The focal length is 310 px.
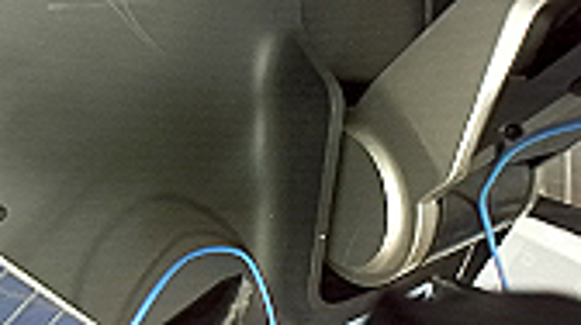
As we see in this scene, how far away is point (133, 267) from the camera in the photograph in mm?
186

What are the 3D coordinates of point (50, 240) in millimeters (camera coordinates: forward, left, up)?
(160, 122, -36)

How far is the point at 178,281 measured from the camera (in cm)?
20.2

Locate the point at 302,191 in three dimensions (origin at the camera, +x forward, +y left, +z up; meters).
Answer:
(0.214, -0.011, -0.014)

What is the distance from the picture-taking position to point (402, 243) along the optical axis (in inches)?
7.11

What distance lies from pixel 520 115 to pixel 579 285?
0.80 metres

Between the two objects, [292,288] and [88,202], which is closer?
[88,202]

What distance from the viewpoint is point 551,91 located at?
0.14m

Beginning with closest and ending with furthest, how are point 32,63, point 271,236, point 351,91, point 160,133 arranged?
point 32,63, point 160,133, point 271,236, point 351,91

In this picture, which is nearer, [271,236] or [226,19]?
[226,19]

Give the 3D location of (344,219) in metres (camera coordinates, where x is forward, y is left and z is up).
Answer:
(0.211, -0.039, -0.033)

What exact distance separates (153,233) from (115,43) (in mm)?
109

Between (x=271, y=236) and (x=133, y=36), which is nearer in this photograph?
(x=133, y=36)

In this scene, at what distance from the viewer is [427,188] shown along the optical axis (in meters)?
0.17

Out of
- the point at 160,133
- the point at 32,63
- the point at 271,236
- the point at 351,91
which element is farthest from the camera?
the point at 351,91

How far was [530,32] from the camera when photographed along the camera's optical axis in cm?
14.5

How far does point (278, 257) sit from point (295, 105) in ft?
0.37

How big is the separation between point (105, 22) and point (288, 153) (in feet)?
0.41

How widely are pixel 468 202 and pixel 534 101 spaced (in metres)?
0.07

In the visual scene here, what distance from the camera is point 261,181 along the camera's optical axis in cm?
21.9

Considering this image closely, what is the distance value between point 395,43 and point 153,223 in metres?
0.28

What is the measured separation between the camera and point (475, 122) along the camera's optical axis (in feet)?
0.49

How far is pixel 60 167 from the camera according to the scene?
0.514 feet
